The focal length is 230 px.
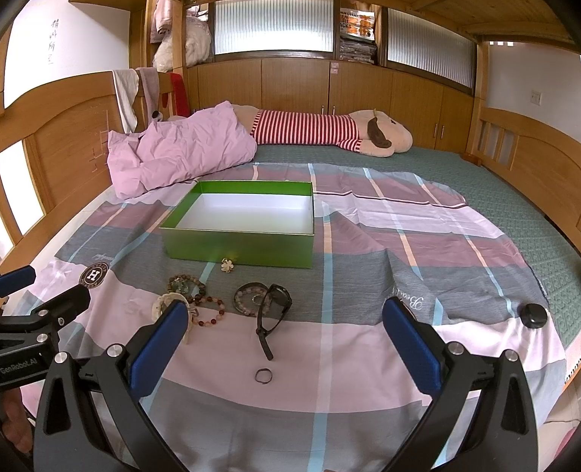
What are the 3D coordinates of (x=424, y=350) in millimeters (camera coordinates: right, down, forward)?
(49, 41, 67)

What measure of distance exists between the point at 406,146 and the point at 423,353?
1.199m

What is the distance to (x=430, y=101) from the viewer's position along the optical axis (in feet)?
3.543

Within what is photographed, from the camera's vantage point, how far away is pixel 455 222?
20.75 inches

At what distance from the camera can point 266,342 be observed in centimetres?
27.3

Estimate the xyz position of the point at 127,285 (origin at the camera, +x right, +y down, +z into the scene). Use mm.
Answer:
(-296, 91, 340)

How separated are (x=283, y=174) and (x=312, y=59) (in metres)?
0.827

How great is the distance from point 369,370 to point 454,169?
114.7cm

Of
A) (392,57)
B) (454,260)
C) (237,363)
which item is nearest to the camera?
(237,363)

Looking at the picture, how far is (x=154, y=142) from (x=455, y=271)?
3.072ft

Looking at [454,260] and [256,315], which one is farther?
[454,260]

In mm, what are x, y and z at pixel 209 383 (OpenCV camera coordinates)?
(-97, 179, 227)

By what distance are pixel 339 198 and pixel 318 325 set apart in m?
0.384

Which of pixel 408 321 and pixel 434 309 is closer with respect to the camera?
pixel 408 321

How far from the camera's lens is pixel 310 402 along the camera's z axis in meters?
0.217

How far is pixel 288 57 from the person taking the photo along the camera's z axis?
1.010m

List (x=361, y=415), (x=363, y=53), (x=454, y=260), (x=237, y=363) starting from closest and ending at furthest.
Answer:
1. (x=361, y=415)
2. (x=237, y=363)
3. (x=454, y=260)
4. (x=363, y=53)

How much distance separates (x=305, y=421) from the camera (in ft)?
0.643

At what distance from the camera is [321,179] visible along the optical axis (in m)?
0.704

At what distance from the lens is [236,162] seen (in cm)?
78.6

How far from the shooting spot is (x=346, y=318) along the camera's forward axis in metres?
0.315

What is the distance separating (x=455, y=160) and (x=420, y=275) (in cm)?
117.4

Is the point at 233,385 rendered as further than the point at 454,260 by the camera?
No
